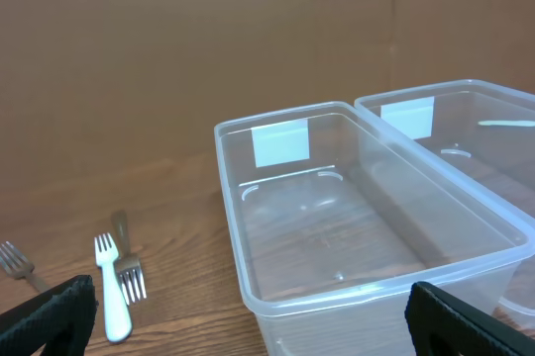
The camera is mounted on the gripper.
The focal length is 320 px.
Slicing the image top to bottom at a point between the metal fork at pixel (17, 265) and the white plastic fork at pixel (118, 325), would the metal fork at pixel (17, 265) be in the right or left half? -> left
Reading the image from left to right, which do you come to first, the white plastic fork at pixel (118, 325) or the metal fork at pixel (17, 265)? -> the metal fork
If pixel rows were numbered from the bottom of the photo upward, which of the metal fork at pixel (17, 265) or the white plastic fork at pixel (118, 325) would sit on a lower-numbered row? -> the white plastic fork
